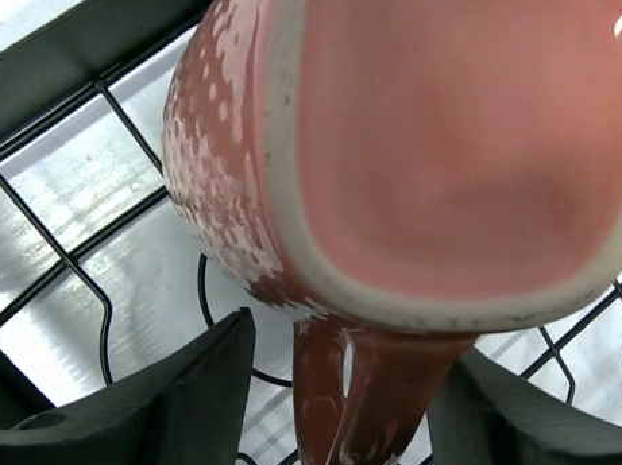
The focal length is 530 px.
In OpenGL-style texture coordinates with v = 0 at the bottom of the image, which has the greater v, the mug @ <414, 121> or the brown handle @ <354, 431>?
the mug
If a printer prints this photo starting from its top edge, which of the mug @ <414, 121> or the brown handle @ <354, 431> gets printed first?
the mug
